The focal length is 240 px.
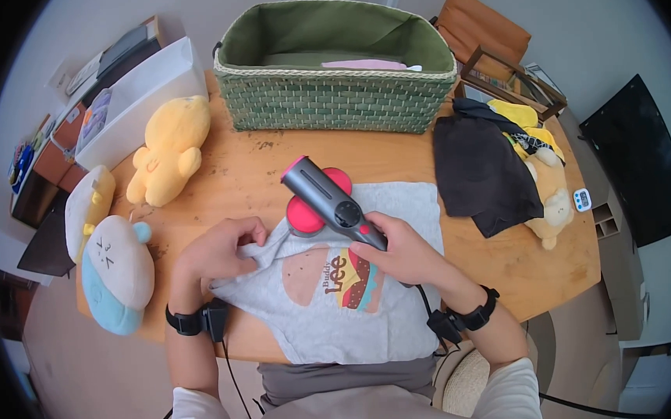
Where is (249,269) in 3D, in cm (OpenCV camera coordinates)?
(-12.6, 8.6, 32.4)

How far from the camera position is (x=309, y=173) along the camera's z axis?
32.2 cm

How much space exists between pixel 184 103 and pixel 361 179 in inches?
14.74

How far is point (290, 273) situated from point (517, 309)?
1.522 ft

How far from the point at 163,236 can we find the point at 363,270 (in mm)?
387

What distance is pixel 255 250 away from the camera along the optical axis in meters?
0.344

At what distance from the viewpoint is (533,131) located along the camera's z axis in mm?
428

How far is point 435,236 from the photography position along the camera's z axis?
38.9 cm

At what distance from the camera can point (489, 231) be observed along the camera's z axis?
39.5 centimetres

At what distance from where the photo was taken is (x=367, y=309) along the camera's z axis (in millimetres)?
350

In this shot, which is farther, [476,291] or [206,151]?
[206,151]

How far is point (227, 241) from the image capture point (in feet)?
0.990

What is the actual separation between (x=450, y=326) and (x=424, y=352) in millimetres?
98

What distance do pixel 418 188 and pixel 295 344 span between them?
0.337m

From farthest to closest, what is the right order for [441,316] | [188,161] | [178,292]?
[188,161] → [441,316] → [178,292]

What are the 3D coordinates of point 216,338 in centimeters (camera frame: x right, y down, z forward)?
(-19.1, 20.0, 30.2)

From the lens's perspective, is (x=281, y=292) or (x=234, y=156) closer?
(x=281, y=292)

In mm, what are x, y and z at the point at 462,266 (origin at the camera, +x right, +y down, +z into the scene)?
(226, 101, 376)

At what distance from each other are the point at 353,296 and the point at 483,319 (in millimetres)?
202

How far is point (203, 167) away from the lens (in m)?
0.427

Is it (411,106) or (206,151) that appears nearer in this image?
(411,106)

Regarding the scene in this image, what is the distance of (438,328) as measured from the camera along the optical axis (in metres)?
0.293

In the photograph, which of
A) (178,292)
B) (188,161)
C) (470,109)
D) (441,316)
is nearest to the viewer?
(178,292)
